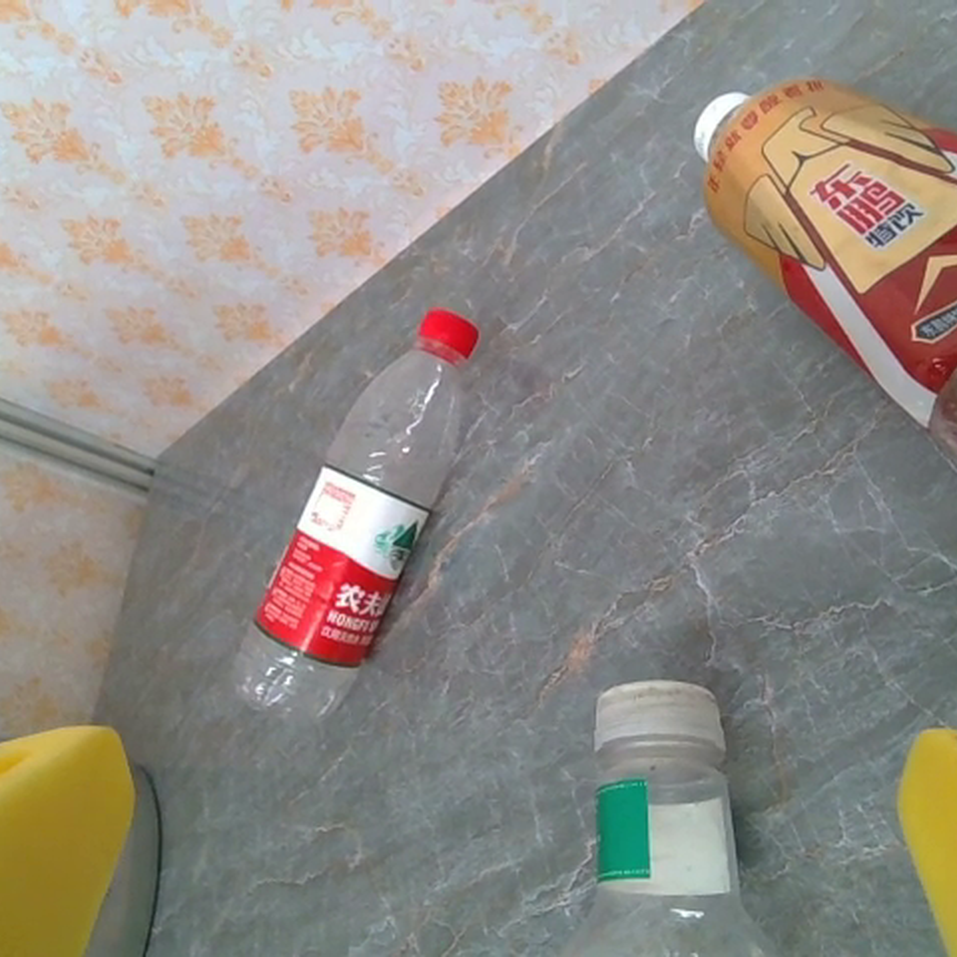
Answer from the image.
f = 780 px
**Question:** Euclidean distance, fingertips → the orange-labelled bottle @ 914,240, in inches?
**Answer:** About 7.5 in.

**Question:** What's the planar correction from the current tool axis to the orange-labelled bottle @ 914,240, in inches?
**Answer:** 4.4 in right, then 1.4 in up.

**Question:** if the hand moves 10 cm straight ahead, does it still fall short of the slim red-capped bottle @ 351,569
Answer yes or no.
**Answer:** Yes.

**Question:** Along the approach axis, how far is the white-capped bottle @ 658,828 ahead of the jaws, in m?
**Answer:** About 0.085 m.

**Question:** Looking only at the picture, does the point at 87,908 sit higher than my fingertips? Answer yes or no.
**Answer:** No.

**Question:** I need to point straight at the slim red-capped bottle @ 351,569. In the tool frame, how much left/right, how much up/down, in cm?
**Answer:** 8.0 cm left, then 14.0 cm down.

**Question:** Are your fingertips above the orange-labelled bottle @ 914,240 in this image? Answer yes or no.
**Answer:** No.

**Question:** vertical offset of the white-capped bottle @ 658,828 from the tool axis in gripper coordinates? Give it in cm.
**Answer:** 11.4 cm down.

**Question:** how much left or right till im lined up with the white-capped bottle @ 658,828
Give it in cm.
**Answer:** 4.1 cm right.

